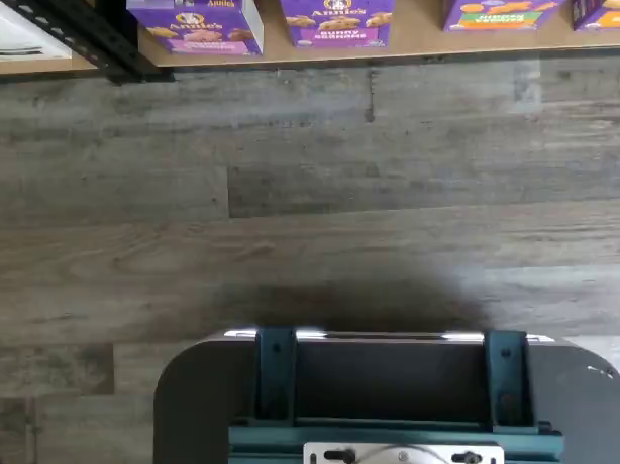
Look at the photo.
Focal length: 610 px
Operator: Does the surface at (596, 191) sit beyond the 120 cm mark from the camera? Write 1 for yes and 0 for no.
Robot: 0
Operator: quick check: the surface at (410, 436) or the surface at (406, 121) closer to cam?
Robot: The surface at (410, 436).
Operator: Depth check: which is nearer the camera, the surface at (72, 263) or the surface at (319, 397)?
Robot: The surface at (319, 397).
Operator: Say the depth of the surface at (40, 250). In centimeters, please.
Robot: About 101.2 cm.
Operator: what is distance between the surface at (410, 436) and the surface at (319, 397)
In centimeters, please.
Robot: About 11.0 cm.
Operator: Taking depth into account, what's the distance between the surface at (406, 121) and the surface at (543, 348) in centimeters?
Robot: About 46.0 cm.
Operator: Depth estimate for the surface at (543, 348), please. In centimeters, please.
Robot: About 63.4 cm.
